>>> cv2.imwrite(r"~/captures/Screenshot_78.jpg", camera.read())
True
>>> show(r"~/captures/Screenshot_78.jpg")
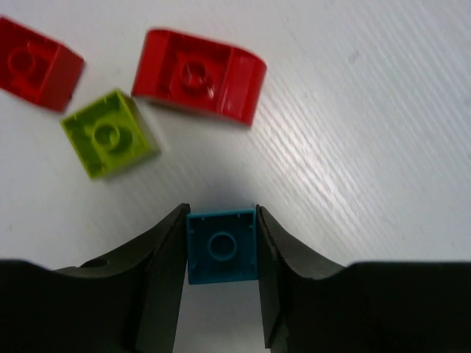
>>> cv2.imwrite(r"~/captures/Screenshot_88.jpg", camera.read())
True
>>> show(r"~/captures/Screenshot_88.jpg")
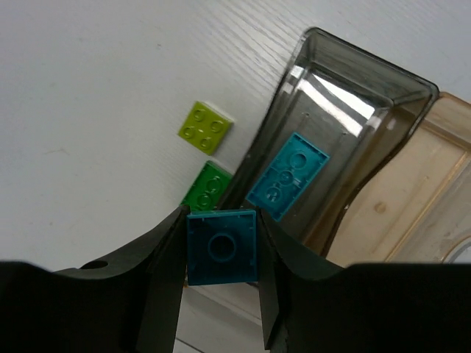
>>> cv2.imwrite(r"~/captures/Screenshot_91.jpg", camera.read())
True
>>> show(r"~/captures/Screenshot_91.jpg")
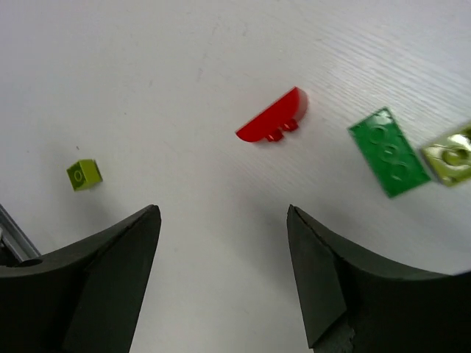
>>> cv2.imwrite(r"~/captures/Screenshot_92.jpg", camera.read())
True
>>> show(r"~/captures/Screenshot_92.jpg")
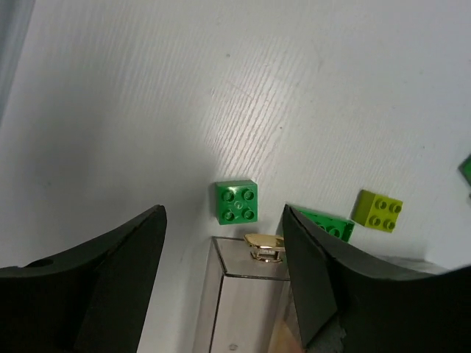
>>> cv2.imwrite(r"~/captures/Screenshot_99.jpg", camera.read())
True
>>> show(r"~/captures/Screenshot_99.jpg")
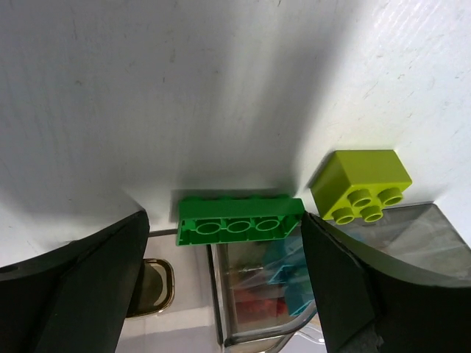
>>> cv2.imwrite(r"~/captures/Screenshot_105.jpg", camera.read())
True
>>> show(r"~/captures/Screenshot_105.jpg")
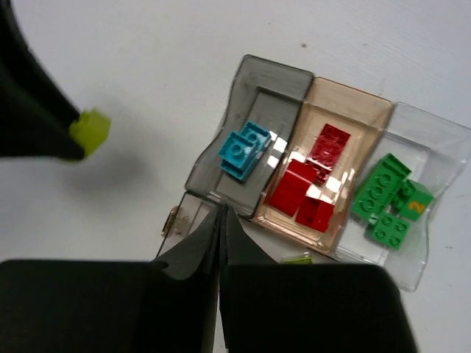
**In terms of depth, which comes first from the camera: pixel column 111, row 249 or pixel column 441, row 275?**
pixel column 441, row 275

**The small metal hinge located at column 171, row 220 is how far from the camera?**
31.8 centimeters

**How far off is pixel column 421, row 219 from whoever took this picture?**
28.3 centimeters

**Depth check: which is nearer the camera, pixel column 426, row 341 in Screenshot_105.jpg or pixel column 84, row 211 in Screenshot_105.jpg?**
pixel column 426, row 341 in Screenshot_105.jpg

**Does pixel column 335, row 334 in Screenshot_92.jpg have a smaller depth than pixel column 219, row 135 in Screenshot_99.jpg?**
yes

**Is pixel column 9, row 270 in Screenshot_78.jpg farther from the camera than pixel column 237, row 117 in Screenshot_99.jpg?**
no

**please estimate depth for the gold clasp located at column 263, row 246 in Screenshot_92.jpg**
21.3 centimeters

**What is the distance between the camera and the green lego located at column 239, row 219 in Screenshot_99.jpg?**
14.3 centimeters

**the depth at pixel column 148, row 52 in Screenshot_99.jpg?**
7.5 centimeters

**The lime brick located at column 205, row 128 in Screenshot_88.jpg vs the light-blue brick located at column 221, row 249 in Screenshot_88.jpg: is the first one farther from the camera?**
yes

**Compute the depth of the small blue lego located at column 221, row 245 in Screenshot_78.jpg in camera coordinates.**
13.0 centimeters

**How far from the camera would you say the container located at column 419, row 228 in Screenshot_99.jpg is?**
18.1 centimeters

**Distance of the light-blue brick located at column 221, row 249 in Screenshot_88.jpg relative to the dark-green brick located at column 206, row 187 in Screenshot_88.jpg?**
11.8 centimeters

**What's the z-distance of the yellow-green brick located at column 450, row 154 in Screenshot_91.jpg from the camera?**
19.7 centimeters

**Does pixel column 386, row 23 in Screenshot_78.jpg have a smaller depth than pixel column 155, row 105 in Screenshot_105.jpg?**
yes

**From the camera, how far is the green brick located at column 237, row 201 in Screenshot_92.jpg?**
22.9 centimeters

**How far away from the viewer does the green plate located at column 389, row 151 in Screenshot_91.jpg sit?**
21.8 centimeters

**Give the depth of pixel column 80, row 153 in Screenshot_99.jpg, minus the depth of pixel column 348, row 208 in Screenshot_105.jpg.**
-17.6 centimeters

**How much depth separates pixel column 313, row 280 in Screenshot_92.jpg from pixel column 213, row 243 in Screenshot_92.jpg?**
14.9 centimeters

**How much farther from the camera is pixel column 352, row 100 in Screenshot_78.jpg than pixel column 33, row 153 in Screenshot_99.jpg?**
4.9 centimeters

